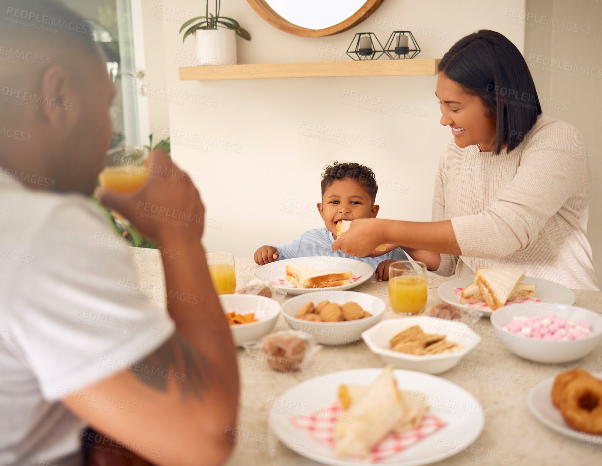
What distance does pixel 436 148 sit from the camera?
8.63ft

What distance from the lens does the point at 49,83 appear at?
1.91 feet

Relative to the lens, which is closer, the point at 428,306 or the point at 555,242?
the point at 428,306

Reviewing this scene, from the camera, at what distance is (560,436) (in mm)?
781

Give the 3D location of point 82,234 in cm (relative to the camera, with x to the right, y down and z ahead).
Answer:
(-23, 0, 53)

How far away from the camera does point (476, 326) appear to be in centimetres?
124

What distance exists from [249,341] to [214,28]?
2.15m

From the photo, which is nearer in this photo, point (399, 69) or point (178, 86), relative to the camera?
point (399, 69)

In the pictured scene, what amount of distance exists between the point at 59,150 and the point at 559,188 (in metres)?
1.46

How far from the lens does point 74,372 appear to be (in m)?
0.52

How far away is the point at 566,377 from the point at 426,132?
1.97 metres

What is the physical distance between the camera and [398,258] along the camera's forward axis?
2.05 meters

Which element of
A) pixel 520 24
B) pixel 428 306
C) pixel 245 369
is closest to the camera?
pixel 245 369

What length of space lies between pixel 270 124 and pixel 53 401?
251 centimetres

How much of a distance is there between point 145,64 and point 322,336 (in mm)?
3486

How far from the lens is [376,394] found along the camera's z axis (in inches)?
30.4

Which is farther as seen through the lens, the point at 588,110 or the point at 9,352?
the point at 588,110

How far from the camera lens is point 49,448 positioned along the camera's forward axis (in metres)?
0.63

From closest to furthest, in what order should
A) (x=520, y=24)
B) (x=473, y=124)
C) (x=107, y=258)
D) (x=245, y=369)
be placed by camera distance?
(x=107, y=258)
(x=245, y=369)
(x=473, y=124)
(x=520, y=24)

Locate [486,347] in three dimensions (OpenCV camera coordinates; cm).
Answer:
(42, 26, 113)

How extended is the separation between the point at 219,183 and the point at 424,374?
245 centimetres

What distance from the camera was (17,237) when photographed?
517 mm

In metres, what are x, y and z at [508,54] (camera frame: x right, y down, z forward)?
(0.68, -0.59, 1.64)
